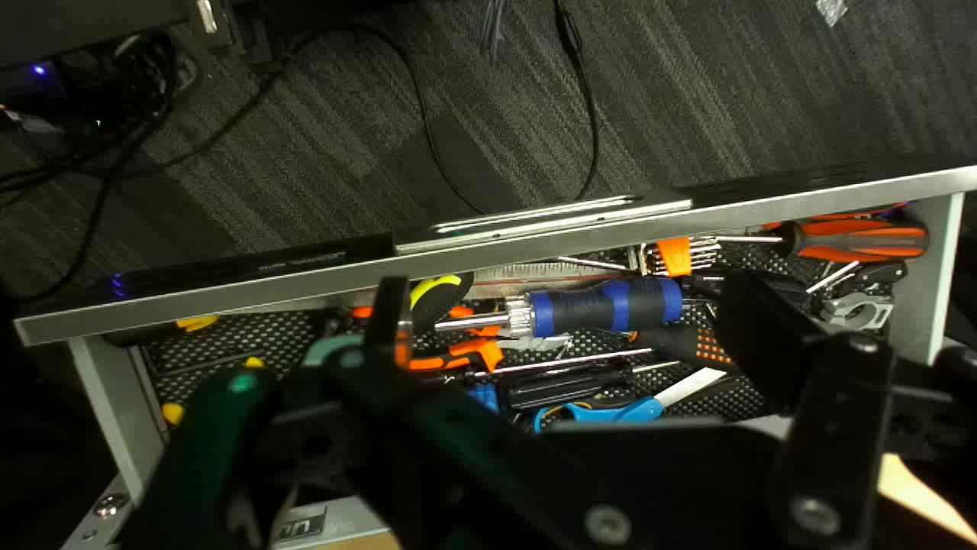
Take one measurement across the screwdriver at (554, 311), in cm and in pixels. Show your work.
Physical size ≈ 18.5 cm
Endpoints: (437, 323), (681, 299)
Size in the image = √((681 - 437)² + (323 - 299)²) = 245 px
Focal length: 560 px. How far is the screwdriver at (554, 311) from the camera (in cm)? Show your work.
Depth = focal length × physical size / size in the image = 560 × 18.5 / 245 = 42.3 cm
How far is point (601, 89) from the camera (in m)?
1.287
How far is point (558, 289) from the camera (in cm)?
42.2
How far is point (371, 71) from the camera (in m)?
1.192
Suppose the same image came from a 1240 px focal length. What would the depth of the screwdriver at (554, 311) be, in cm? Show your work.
Depth = focal length × physical size / size in the image = 1240 × 18.5 / 245 = 93.6 cm
